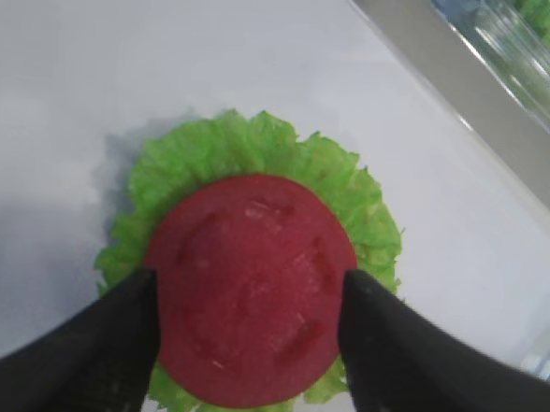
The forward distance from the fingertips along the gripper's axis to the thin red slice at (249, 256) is 24 millimetres.
